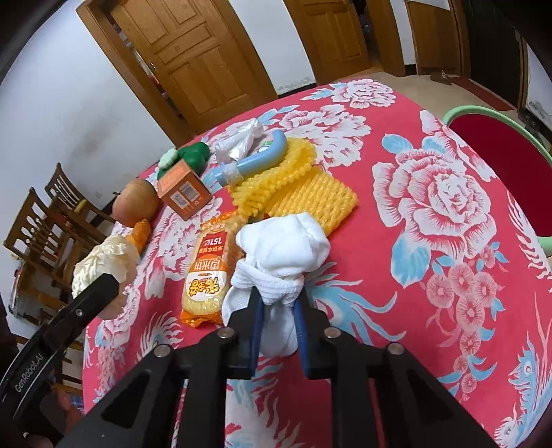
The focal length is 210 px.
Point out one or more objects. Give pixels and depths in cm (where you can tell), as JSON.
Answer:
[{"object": "orange snack packet", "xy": [207, 272], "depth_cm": 14.5}, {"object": "yellow foam net", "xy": [311, 196]}]

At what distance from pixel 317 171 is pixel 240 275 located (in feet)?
0.33

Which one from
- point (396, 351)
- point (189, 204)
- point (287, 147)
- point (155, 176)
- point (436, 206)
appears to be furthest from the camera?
point (155, 176)

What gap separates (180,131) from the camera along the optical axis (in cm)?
160.8

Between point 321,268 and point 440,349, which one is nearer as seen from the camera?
point 440,349

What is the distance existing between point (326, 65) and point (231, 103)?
999mm

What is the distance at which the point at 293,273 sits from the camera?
10.4cm

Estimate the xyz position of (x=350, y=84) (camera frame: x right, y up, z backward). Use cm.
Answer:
(12.9, 27.4, -28.6)

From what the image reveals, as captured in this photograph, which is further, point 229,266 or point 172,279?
point 172,279

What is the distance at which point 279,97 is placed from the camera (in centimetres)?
147.9

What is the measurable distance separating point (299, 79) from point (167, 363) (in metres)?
1.91

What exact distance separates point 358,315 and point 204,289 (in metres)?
0.10

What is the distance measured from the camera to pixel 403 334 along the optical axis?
98 mm

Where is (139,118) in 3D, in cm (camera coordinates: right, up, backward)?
(-115.8, 102.3, -128.7)

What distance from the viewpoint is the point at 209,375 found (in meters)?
0.06

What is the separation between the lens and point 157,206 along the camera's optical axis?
26.1 cm

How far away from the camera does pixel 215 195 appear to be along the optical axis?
0.755 ft

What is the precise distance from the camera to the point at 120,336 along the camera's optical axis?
0.17 meters
